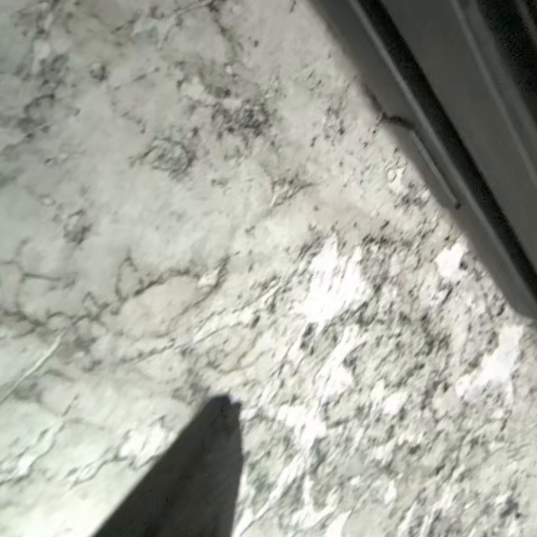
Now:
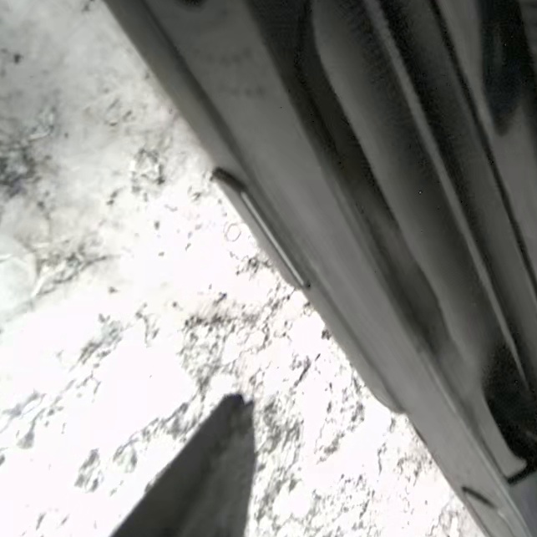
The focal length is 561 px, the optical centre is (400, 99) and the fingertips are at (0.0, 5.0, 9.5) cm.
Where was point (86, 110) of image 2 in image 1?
[295, 79]
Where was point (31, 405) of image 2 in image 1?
[273, 283]
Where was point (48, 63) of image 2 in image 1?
[273, 47]
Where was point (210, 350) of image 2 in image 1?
[380, 263]
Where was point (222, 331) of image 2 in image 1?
[388, 250]
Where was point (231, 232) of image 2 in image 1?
[389, 174]
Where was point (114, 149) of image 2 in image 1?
[313, 107]
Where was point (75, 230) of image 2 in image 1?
[292, 162]
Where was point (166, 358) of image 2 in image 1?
[351, 265]
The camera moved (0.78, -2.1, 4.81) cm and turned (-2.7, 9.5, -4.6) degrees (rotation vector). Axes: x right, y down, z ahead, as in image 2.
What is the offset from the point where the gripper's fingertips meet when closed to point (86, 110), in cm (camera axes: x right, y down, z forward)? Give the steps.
In image 1: (295, 79)
Lens distortion: small
With the camera's turn undone = (295, 79) rotated by (2.7, -9.5, 4.6) degrees = (197, 38)
Parallax in x = 197 − 86 = 111 px
Pixels from centre = 197 − 400 = -203 px
Depth = (focal length × move right − pixels from centre × move ahead) / parallax = (561 × 0.78 − (-203) × 4.81) / 111 = (437.58 − (-976.43)) / 111 = 1414.01 / 111 = 12.7 cm
Right of the camera = (x − centre x) × depth / focal length = (86 − 400) × 12.7 / 561 = -7.1 cm
Down from the camera = (y − centre y) × depth / focal length = (110 − 99) × 12.7 / 561 = 0.2 cm
From the fingertips = (right, down, depth) − fingertips = (-7.1, 0.2, 12.7) − (0.0, 5.0, 9.5) = (-7.1, -4.8, 3.2) cm
Between the fingers? no
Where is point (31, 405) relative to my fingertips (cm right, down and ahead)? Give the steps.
In image 1: (273, 283)
Lens distortion: small
With the camera's turn undone = (273, 283) rotated by (2.7, -9.5, 4.6) degrees = (159, 248)
Parallax in y = 248 − 405 = -157 px
Pixels from centre = 248 − 99 = 149 px
Depth = (focal length × move down − pixels from centre × move ahead) / parallax = (561 × (-2.1) − 149 × 4.81) / (-157) = (-1178.1 − 716.69) / (-157) = -1894.79 / (-157) = 12.1 cm
Right of the camera ≈ -8.0 cm
Down from the camera ≈ 6.2 cm
From the fingertips = (right, down, depth) − fingertips = (-8.0, 6.2, 12.1) − (0.0, 5.0, 9.5) = (-8.0, 1.2, 2.6) cm
Between the fingers? no
